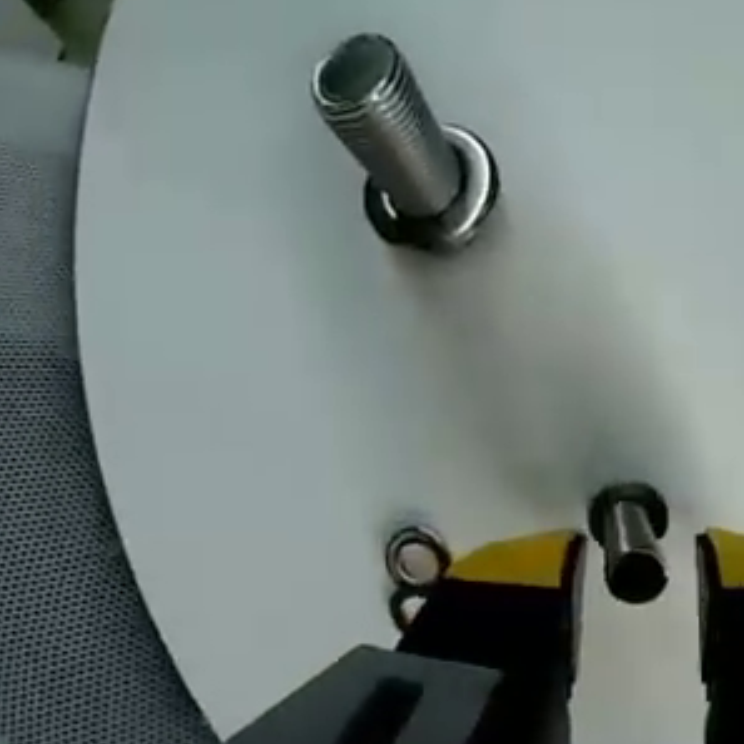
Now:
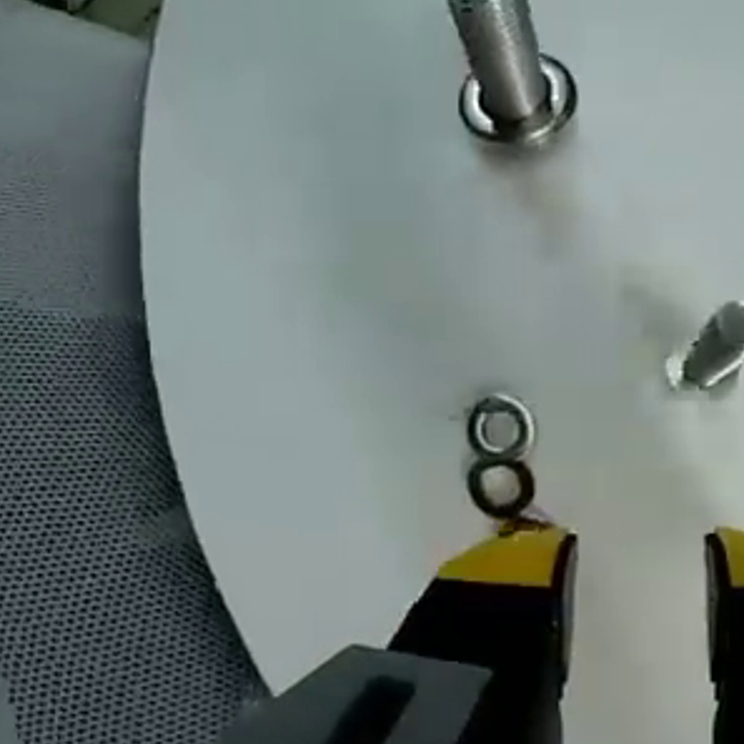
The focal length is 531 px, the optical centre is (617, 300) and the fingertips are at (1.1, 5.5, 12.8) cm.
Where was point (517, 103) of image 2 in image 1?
[424, 202]
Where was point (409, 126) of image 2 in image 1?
[336, 195]
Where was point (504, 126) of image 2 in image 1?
[415, 226]
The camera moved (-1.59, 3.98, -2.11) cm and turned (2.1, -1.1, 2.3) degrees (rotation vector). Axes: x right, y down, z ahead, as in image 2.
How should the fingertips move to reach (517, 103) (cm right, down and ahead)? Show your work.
In image 1: (424, 202)
Lens distortion: small
Corrected for the turn = (424, 202) rotated by (-2.1, 1.1, -2.3) degrees = (433, 230)
Parallax in y = 230 - 103 = 127 px
Pixels from centre = 230 - 300 = -70 px
Depth = (focal length * move down - pixels from centre * move ahead) / parallax = (531 * 3.98 - (-70) * (-2.11)) / 127 = (2113.38 - 147.7) / 127 = 1965.68 / 127 = 15.5 cm
Right of the camera: about -3.1 cm
Down from the camera: about -6.1 cm
From the fingertips = (right, down, depth) - fingertips = (-3.1, -6.1, 15.5) - (1.1, 5.5, 12.8) = (-4.2, -11.6, 2.7) cm
Would closing now pinch that exact spot? no
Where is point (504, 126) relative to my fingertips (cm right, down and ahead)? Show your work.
In image 1: (415, 226)
Lens distortion: small
Corrected for the turn = (415, 226) rotated by (-2.1, 1.1, -2.3) degrees = (425, 254)
Parallax in y = 254 - 126 = 128 px
Pixels from centre = 254 - 300 = -46 px
Depth = (focal length * move down - pixels from centre * move ahead) / parallax = (531 * 3.98 - (-46) * (-2.11)) / 128 = (2113.38 - 97.06) / 128 = 2016.32 / 128 = 15.8 cm
Right of the camera: about -3.5 cm
Down from the camera: about -5.5 cm
From the fingertips = (right, down, depth) - fingertips = (-3.5, -5.5, 15.8) - (1.1, 5.5, 12.8) = (-4.6, -11.0, 3.0) cm
Would closing now pinch that exact spot? no
